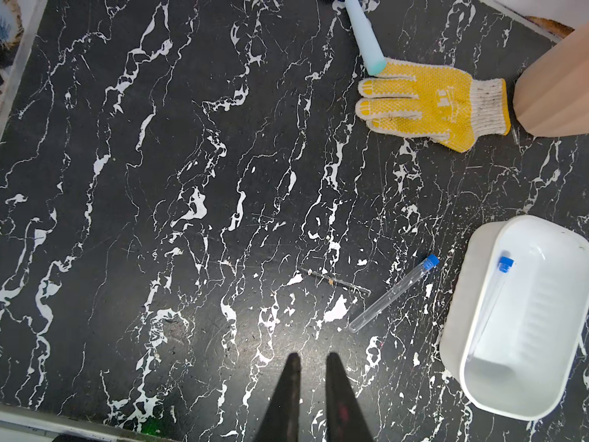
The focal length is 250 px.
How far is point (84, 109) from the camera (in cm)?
31.3
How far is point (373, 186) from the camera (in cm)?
36.8
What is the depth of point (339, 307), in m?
0.37
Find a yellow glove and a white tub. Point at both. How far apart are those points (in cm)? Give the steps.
Yellow glove: at (432, 99), depth ≈ 36.5 cm
White tub: at (453, 340), depth ≈ 35.4 cm
Offset across the image ≈ 31.9 cm
Depth offset = 36.5 − 35.4 = 1.1 cm
Distance = √(offset across the image² + depth offset²) = √(31.9² + 1.1²) = 31.9 cm
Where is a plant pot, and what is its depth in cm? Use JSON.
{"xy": [562, 91], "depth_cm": 31.5}
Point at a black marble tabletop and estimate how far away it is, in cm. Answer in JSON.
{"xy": [156, 237], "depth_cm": 32.9}
